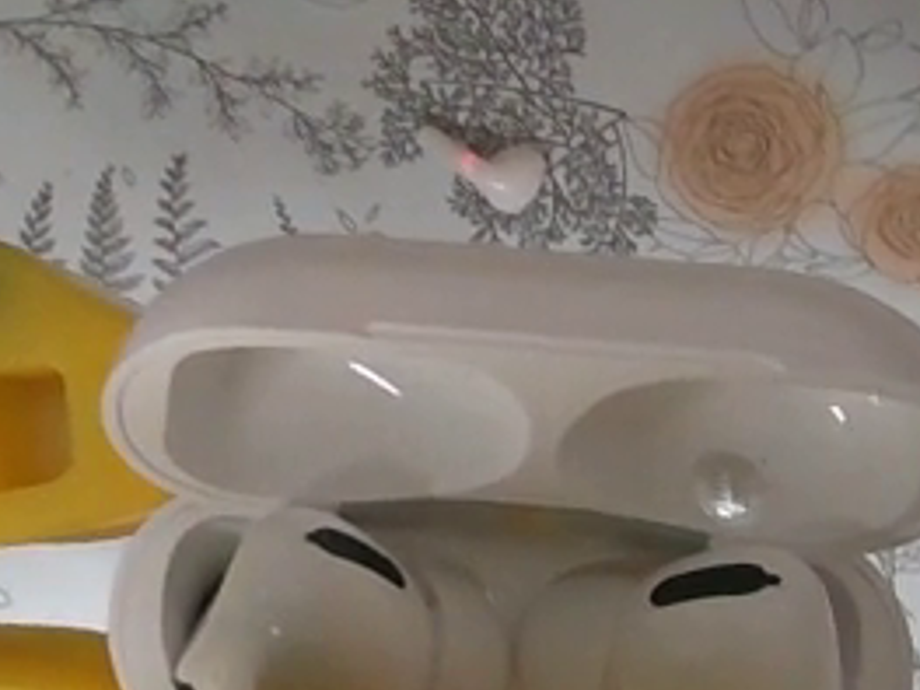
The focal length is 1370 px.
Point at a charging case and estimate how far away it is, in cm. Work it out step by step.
Pixel: (519, 415)
Edge pixels: (122, 455), (886, 547)
Size in pixels = sqrt((886 - 122)**2 + (547 - 455)**2) = 770 px
Actual size ~ 5.5 cm
Depth = focal length * actual size / size in pixels = 1370 * 5.5 / 770 = 9.8 cm
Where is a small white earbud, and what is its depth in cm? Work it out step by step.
Pixel: (708, 660)
Edge pixels: (515, 663), (841, 663)
Size in pixels = 841 - 515 = 326 px
Actual size ~ 2.2 cm
Depth = focal length * actual size / size in pixels = 1370 * 2.2 / 326 = 9.2 cm
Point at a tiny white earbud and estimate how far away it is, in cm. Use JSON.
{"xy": [512, 176], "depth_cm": 32.3}
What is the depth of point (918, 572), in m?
0.298
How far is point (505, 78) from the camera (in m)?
0.335
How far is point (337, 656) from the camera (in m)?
0.094
